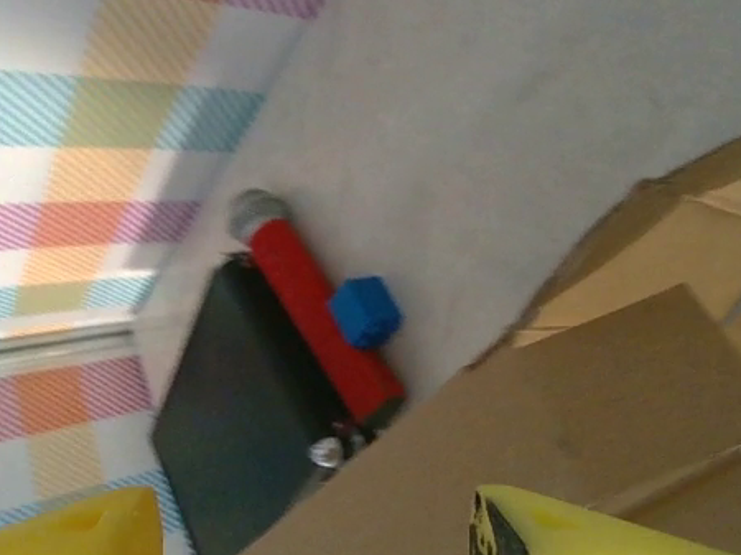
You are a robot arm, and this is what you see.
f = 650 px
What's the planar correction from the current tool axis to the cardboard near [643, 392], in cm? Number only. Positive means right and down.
8.2, 2.4
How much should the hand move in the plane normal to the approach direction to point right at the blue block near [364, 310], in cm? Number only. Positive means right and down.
3.9, 14.9
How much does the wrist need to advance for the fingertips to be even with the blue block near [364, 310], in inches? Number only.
12.9
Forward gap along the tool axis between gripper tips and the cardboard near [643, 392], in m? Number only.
0.062
